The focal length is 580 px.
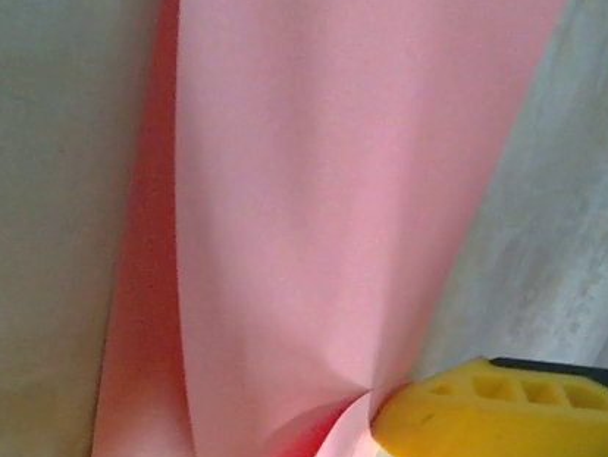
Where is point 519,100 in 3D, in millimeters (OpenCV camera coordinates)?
(50, -29, 141)

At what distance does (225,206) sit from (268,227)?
0.033ft

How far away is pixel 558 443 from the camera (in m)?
0.143

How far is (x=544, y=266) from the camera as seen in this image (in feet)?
0.765

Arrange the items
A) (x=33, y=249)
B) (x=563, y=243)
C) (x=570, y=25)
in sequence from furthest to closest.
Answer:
1. (x=563, y=243)
2. (x=570, y=25)
3. (x=33, y=249)

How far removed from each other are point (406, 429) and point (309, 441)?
0.132 ft

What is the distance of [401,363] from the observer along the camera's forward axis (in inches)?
5.76

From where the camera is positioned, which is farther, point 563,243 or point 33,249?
point 563,243

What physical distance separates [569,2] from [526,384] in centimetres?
9.4

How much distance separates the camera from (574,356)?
434 mm

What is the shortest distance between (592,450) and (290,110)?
0.121 m

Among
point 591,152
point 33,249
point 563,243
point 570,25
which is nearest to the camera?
point 33,249

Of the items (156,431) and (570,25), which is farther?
(570,25)

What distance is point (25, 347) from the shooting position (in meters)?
0.057

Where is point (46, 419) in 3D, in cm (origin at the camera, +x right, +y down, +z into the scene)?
(-3.0, 2.2, 6.2)

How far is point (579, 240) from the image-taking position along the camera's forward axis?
10.60 inches

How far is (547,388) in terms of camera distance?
154 millimetres

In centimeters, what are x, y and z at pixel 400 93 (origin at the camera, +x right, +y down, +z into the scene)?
(1.5, -2.2, 9.7)

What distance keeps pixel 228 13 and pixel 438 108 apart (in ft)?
0.187

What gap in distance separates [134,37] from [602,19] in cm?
15.5

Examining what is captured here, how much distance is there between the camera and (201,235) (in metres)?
0.071

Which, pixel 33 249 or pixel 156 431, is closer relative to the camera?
pixel 33 249

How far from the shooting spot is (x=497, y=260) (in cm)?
18.0
